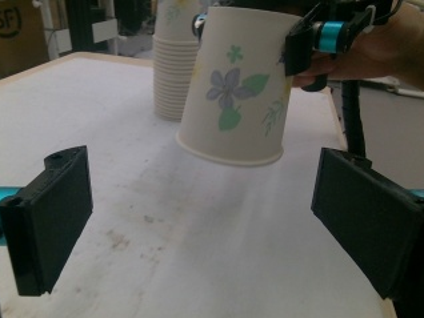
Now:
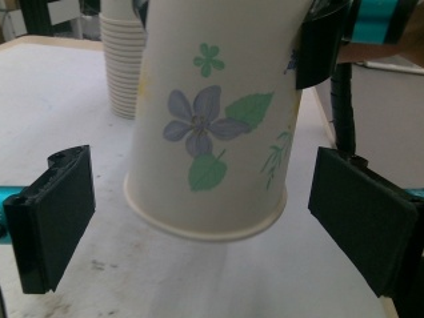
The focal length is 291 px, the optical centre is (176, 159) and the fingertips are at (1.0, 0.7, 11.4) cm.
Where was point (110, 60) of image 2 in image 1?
[158, 72]
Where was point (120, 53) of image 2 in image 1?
[167, 66]
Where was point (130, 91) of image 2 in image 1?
[173, 97]
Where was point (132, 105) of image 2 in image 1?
[173, 109]
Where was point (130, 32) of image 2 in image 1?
[175, 50]
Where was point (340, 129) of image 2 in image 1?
[351, 139]
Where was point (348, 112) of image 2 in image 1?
[358, 124]
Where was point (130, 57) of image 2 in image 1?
[175, 70]
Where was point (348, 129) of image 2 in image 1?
[358, 139]
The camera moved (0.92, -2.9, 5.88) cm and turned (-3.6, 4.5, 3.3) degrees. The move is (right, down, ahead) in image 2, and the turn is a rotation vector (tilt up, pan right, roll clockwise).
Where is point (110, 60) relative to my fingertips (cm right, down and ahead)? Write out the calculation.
In image 1: (158, 72)
Lens distortion: small
Corrected for the turn = (158, 72) rotated by (3.6, -4.5, -3.3) degrees = (129, 53)
Disparity in x = 129 - 110 = 19 px
Pixels from centre = 129 - 176 = -47 px
Depth = (focal length × move right - pixels from centre × move ahead) / disparity = (291 × 0.92 - (-47) × 5.88) / 19 = (267.72 - (-276.36)) / 19 = 544.08 / 19 = 28.6 cm
Right of the camera = (x - centre x) × depth / focal length = (110 - 176) × 28.6 / 291 = -6.5 cm
Down from the camera = (y - centre y) × depth / focal length = (60 - 159) × 28.6 / 291 = -9.7 cm
Offset = (right, down, depth) - fingertips = (-6.5, -9.7, 28.6) - (1.0, 0.7, 11.4) = (-7.5, -10.4, 17.2) cm
Would the fingertips close on that exact spot? no
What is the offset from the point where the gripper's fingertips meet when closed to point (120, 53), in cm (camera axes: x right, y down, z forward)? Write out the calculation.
In image 1: (167, 66)
Lens distortion: small
Corrected for the turn = (167, 66) rotated by (3.6, -4.5, -3.3) degrees = (138, 46)
Disparity in x = 138 - 120 = 18 px
Pixels from centre = 138 - 176 = -38 px
Depth = (focal length × move right - pixels from centre × move ahead) / disparity = (291 × 0.92 - (-38) × 5.88) / 18 = (267.72 - (-223.44)) / 18 = 491.16 / 18 = 27.3 cm
Right of the camera = (x - centre x) × depth / focal length = (120 - 176) × 27.3 / 291 = -5.3 cm
Down from the camera = (y - centre y) × depth / focal length = (53 - 159) × 27.3 / 291 = -9.9 cm
Offset = (right, down, depth) - fingertips = (-5.3, -9.9, 27.3) - (1.0, 0.7, 11.4) = (-6.3, -10.6, 15.9) cm
Would the fingertips close on that exact spot? no
